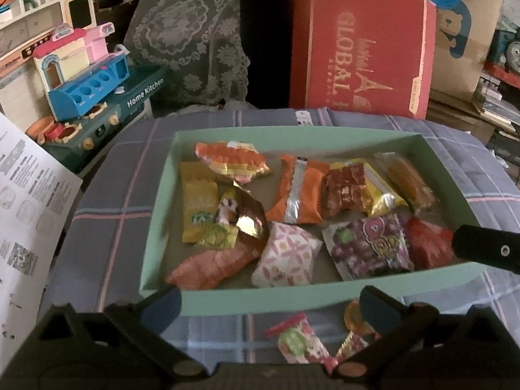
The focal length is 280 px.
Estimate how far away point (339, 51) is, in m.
0.53
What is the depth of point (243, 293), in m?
0.22
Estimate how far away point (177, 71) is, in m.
0.86
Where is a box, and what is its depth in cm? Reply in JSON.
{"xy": [363, 36], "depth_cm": 50.0}
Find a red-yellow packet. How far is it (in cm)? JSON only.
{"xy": [235, 160], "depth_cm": 31.8}
